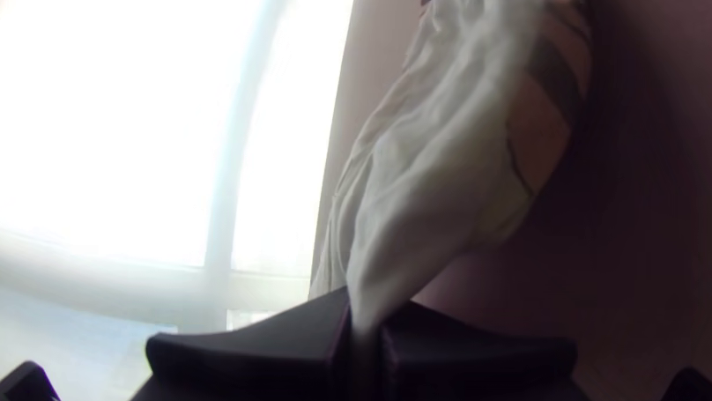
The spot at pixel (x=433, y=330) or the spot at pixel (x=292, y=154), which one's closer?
The spot at pixel (x=433, y=330)
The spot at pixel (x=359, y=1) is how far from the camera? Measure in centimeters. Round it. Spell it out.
Forty-seven centimetres
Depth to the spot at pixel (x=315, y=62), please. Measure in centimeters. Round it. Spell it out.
Sixty-four centimetres
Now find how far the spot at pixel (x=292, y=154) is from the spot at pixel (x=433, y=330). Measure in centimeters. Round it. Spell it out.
Fifty-nine centimetres
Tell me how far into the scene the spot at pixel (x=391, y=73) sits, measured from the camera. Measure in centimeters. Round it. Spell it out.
Thirty-three centimetres
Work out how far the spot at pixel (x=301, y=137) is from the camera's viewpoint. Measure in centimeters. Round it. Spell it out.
Sixty-three centimetres
